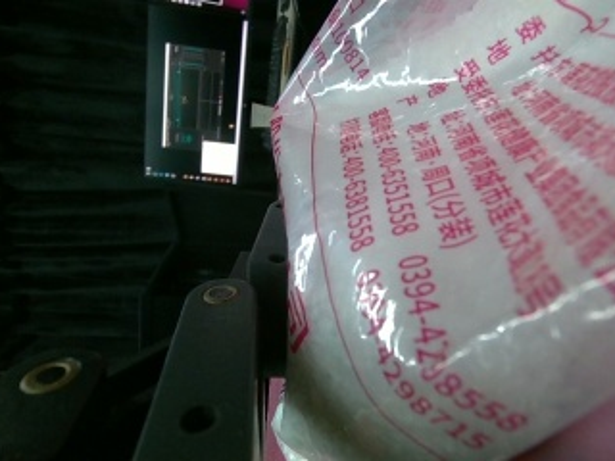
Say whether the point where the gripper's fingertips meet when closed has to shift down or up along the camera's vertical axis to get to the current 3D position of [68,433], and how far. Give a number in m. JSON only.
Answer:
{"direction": "down", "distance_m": 0.019}

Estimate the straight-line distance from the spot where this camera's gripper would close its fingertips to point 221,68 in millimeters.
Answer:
1911

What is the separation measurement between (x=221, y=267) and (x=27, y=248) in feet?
3.244

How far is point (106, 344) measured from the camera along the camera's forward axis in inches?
92.52

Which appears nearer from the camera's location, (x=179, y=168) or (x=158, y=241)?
(x=179, y=168)

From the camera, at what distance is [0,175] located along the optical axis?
6.932 ft

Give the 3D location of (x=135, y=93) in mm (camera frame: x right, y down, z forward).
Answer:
(-834, -671, 2088)

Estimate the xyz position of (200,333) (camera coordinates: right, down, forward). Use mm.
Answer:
(-17, 17, 70)

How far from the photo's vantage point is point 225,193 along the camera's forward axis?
6.791 feet

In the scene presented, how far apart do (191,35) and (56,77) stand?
28.62 inches

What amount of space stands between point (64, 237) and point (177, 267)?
2.388 feet

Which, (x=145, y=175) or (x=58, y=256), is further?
(x=58, y=256)

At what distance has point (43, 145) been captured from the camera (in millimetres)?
2103

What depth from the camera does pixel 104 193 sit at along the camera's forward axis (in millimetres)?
2186

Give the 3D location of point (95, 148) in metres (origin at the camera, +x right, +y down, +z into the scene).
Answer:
(-1.045, -0.405, 2.133)

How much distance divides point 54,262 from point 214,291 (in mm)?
2511

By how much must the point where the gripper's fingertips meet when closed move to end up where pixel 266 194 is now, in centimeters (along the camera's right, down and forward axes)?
(-21.4, -17.9, 192.9)

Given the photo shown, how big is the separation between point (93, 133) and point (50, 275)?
2.545ft

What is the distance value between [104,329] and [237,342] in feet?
8.414

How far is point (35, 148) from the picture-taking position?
82.85 inches

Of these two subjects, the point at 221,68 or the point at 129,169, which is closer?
the point at 221,68

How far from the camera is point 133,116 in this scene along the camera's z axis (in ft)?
6.931

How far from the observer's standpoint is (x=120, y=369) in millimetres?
70

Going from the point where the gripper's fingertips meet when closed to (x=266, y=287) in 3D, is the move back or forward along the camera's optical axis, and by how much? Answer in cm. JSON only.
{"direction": "back", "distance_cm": 2.2}

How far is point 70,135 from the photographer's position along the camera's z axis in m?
2.108
